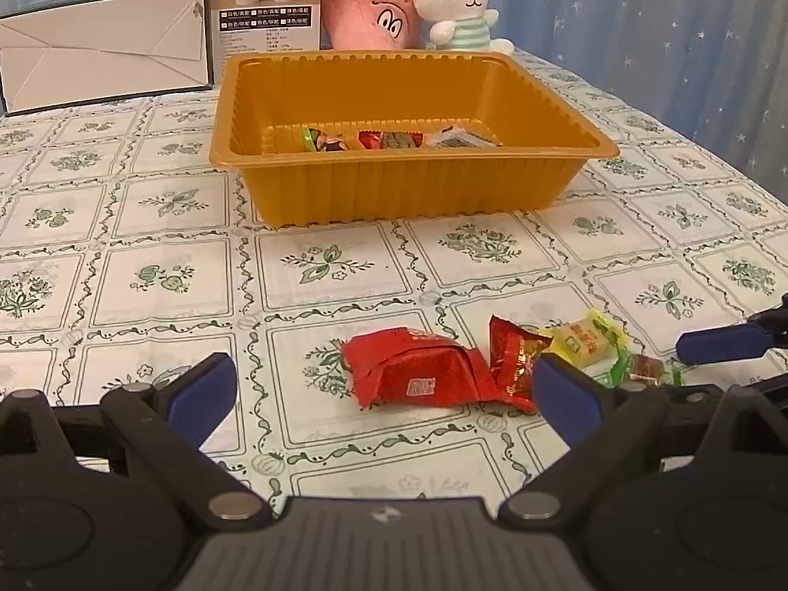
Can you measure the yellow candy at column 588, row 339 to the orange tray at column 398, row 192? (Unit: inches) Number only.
6.0
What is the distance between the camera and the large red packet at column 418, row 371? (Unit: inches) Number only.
8.5
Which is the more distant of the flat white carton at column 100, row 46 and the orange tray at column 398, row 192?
flat white carton
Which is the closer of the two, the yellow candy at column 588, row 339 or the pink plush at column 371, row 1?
yellow candy
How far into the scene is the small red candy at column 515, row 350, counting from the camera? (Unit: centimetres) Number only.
23.4
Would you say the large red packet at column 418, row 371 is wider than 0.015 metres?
yes
